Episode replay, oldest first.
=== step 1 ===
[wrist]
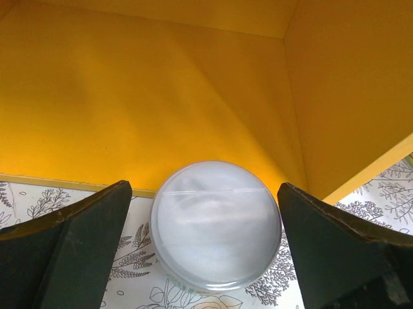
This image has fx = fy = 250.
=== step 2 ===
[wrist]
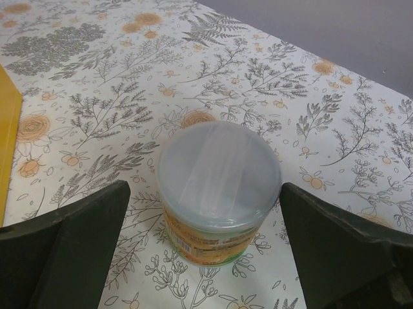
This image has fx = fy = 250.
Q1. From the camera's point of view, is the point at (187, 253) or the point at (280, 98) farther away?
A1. Seen from the camera, of the point at (280, 98) and the point at (187, 253) the further one is the point at (280, 98).

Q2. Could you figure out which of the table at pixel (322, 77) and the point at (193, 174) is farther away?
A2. Between the table at pixel (322, 77) and the point at (193, 174), the object deeper in the scene is the table at pixel (322, 77).

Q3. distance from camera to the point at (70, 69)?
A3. The z-distance from the camera to the point at (70, 69) is 0.333 metres.

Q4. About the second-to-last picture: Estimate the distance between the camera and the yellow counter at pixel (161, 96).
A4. The distance between the lens and the yellow counter at pixel (161, 96) is 0.244 metres.

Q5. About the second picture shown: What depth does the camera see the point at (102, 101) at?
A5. The range from the camera to the point at (102, 101) is 0.299 metres.

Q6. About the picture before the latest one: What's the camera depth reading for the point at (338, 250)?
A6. Along the camera's viewing axis, the point at (338, 250) is 0.084 metres out.

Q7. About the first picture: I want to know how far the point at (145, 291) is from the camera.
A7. The point at (145, 291) is at a depth of 0.165 metres.

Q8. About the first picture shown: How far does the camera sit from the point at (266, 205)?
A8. The point at (266, 205) has a depth from the camera of 0.133 metres.

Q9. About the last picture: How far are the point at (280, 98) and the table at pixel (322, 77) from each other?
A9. The real-world distance between the point at (280, 98) and the table at pixel (322, 77) is approximately 0.089 metres.

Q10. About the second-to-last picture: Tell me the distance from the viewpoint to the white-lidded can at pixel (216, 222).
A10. The estimated depth of the white-lidded can at pixel (216, 222) from the camera is 0.125 metres.

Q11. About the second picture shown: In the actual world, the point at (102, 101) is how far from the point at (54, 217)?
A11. The distance separating the point at (102, 101) and the point at (54, 217) is roughly 0.237 metres.

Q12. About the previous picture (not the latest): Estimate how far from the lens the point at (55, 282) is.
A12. The camera's distance to the point at (55, 282) comes out to 0.079 metres.

